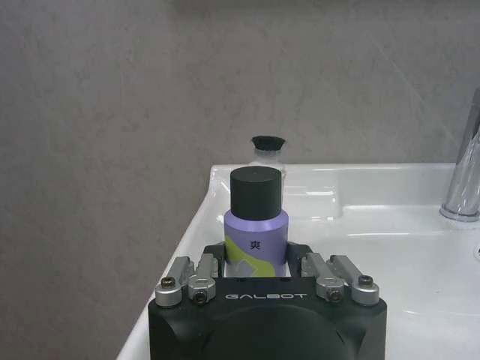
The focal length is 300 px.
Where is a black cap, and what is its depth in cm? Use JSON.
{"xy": [265, 142], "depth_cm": 27.9}
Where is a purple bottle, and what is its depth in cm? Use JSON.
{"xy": [256, 221], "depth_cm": 18.7}
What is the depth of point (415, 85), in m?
0.465
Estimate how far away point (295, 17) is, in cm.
44.7
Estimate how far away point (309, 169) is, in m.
0.494
